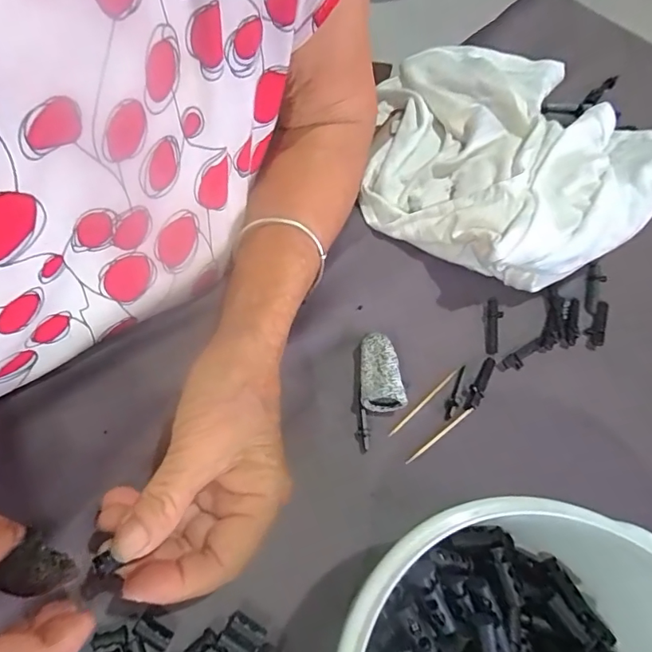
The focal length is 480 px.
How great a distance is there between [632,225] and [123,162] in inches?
12.11

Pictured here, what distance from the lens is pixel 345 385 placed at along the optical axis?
0.30 m

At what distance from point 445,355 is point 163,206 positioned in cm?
19.4

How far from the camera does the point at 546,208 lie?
31.5 cm

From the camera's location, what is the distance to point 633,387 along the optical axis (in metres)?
0.34

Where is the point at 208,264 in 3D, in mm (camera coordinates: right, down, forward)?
(-70, -37, 277)

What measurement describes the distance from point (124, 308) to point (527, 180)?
0.26 metres

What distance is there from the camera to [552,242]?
0.31 meters

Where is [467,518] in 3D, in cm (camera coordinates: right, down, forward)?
(5.5, 7.7, 20.5)

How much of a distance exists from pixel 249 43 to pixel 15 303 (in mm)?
159

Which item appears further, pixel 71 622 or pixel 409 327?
pixel 409 327

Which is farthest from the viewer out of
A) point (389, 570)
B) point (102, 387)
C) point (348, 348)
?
point (348, 348)

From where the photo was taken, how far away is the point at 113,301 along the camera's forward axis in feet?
0.81

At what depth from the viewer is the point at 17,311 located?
20.3 cm

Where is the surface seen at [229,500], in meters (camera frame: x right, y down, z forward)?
(-0.046, 0.082, 0.223)

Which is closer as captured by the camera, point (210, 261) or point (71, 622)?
point (71, 622)

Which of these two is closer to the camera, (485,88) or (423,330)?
(423,330)

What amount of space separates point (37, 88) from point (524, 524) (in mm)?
284

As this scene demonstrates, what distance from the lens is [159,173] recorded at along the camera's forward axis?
0.693 ft

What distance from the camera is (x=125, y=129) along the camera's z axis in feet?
0.60

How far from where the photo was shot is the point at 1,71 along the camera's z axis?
0.14 meters

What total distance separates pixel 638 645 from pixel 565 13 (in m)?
0.50

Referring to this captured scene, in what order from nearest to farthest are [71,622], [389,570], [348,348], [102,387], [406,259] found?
[71,622] → [389,570] → [102,387] → [348,348] → [406,259]
